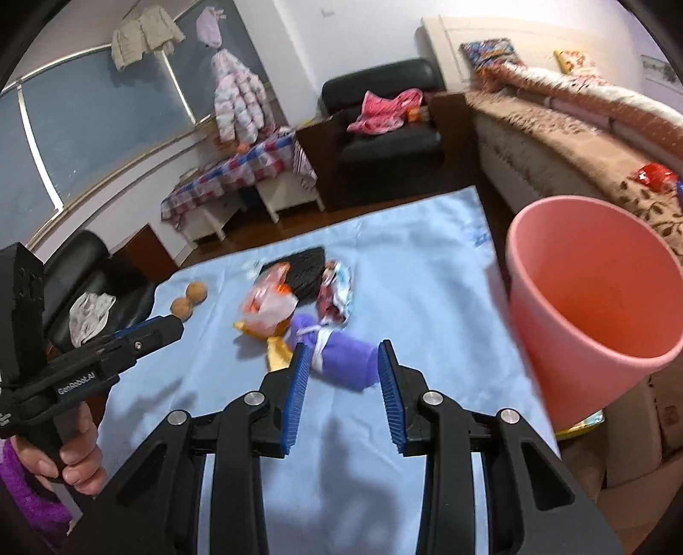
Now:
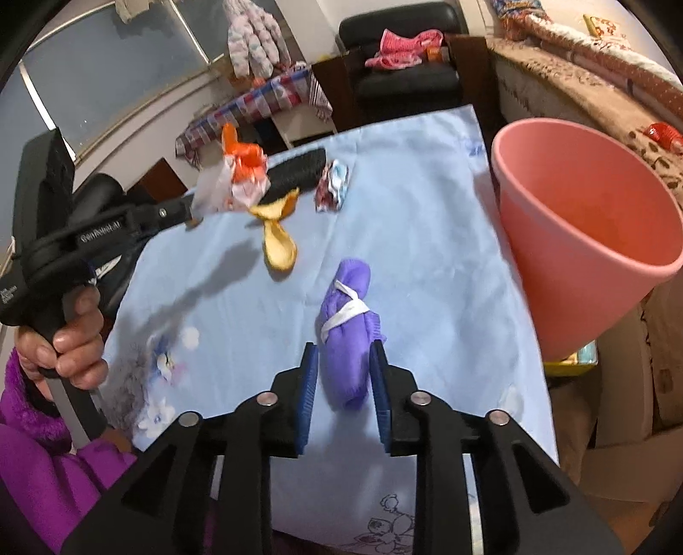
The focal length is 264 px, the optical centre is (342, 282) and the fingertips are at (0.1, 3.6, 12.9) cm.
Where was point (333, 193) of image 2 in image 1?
[340, 308]
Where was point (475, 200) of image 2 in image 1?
[491, 310]
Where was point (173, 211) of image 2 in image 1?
[149, 345]
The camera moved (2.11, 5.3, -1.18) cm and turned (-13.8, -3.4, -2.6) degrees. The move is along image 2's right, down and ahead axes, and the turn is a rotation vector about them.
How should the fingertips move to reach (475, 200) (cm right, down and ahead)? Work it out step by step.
Match in image 1: (491, 310)
Lens distortion: too large to triangulate
Depth by eye: about 19.4 cm
Right of the camera: about 11.1 cm
Down from the camera: about -6.9 cm
Offset = (right, down, depth) - fingertips = (11.1, -6.9, 19.4) - (0.1, 3.6, 12.9) = (11.0, -10.5, 6.5) cm
Between the fingers? no
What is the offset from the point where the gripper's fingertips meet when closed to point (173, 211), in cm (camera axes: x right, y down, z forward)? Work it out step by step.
Match in image 1: (149, 345)
Lens distortion: too large to triangulate
Depth by eye: about 15.8 cm
Right of the camera: about -12.4 cm
Down from the camera: about -5.1 cm
Offset = (right, down, depth) - fingertips = (-12.4, -5.1, 15.8) - (0.1, 3.6, 12.9) = (-12.5, -8.7, 2.9) cm
Between the fingers? no
